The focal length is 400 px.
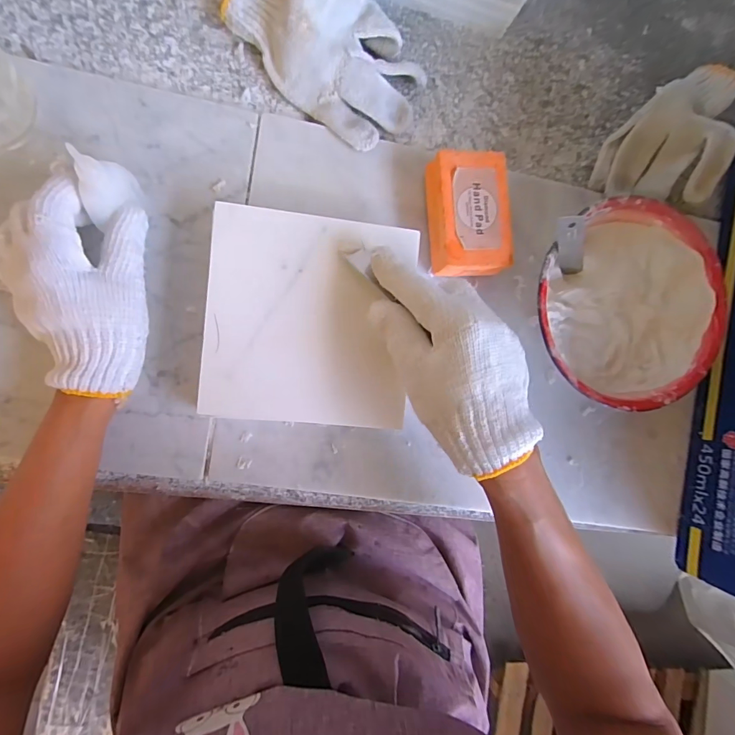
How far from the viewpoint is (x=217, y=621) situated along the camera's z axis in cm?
32.3

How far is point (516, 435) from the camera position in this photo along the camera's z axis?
247 mm

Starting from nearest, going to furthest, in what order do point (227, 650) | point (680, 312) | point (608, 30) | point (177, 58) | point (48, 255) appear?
point (48, 255) → point (227, 650) → point (177, 58) → point (680, 312) → point (608, 30)

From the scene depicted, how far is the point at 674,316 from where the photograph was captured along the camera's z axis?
373 mm

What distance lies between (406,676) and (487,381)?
0.237 metres

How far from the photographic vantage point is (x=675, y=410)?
41.2cm

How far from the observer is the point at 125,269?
261 millimetres

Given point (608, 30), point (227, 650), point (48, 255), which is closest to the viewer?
point (48, 255)

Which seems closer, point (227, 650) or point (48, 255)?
point (48, 255)

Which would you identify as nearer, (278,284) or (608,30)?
(278,284)

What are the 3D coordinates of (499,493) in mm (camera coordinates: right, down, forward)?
(79, 77, 251)

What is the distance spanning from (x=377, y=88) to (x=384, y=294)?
7.14 inches

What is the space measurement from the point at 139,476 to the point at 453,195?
341 mm

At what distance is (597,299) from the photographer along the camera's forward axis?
0.353 meters

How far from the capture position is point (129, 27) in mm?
319

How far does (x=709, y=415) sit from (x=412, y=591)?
0.325 meters

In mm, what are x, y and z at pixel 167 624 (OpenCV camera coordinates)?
(-185, 237, 344)

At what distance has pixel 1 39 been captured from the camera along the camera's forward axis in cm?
29.5

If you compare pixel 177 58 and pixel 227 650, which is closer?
pixel 227 650

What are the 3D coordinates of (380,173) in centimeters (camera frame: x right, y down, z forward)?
(0.9, -16.3, 35.1)

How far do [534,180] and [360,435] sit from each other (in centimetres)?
28.3

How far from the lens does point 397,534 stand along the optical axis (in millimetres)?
411

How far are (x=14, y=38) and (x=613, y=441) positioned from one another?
0.605m
